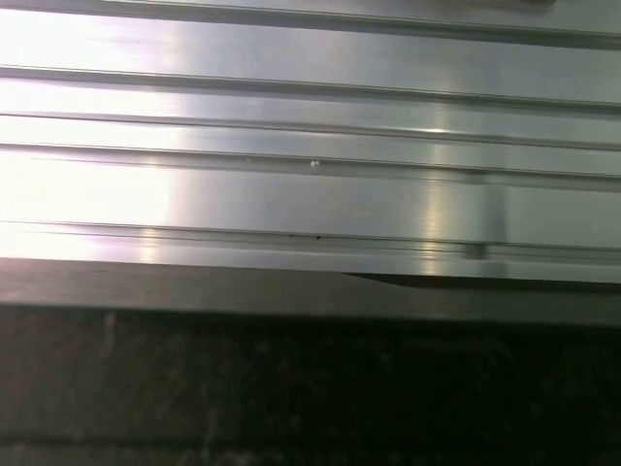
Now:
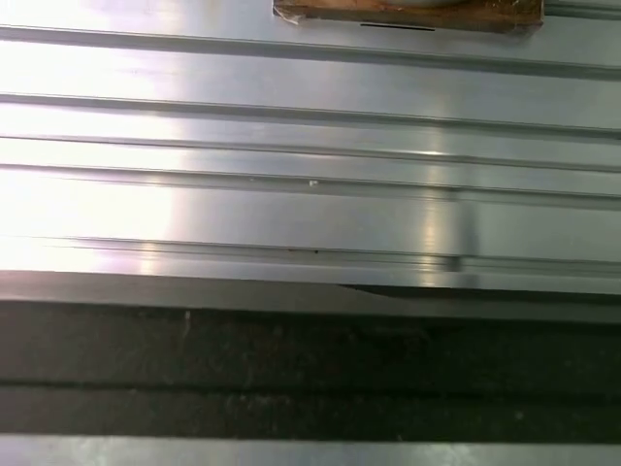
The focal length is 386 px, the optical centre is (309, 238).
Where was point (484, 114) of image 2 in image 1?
[504, 87]
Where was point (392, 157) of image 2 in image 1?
[401, 136]
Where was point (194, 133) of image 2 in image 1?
[189, 109]
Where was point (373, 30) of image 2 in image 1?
out of view
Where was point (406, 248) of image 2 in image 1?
[418, 234]
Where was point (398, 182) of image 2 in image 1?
[407, 162]
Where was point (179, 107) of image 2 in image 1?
[174, 82]
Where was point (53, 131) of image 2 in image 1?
[44, 109]
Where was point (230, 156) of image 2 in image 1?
[227, 135]
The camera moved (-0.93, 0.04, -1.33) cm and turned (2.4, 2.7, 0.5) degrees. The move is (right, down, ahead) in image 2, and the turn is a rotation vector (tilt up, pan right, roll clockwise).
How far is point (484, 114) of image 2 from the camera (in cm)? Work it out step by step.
Same point in image 1: (504, 87)
Lens distortion: small
Without the rotation = (504, 87) rotated by (-2.4, -2.7, -0.5) degrees = (478, 107)
Parallax in y = 107 - 114 = -7 px, too small to triangulate
Estimated depth ≈ 22.9 cm
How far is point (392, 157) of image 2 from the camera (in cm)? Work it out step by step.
Same point in image 1: (401, 136)
Lens distortion: small
Without the rotation = (401, 136) rotated by (-2.4, -2.7, -0.5) degrees = (380, 153)
Parallax in x = 380 - 392 = -12 px
Pixels from centre = 380 - 309 = 71 px
Depth = (focal length · move right - pixels from centre · move ahead) / parallax = (386 · (-0.93) - 71 · (-1.33)) / (-12) = (-358.98 - (-94.43)) / (-12) = -264.55 / (-12) = 22.0 cm
